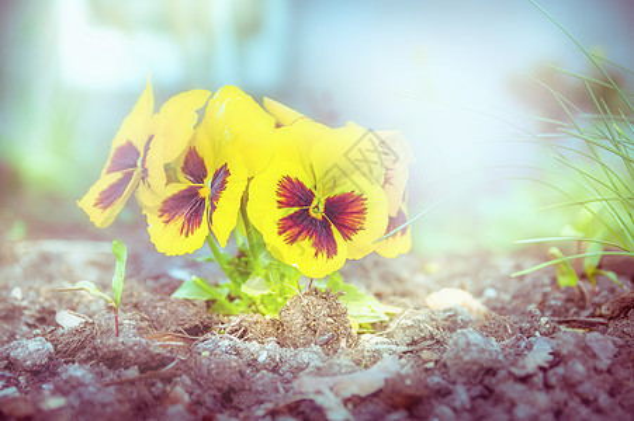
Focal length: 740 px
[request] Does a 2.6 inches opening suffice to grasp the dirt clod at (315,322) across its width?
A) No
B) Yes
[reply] B
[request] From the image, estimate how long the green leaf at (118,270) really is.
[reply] 1.1 inches.
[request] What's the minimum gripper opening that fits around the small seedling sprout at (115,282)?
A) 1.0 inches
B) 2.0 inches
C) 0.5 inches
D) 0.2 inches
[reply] A
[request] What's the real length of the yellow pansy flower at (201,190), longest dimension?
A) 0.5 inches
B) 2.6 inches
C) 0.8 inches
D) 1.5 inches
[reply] B
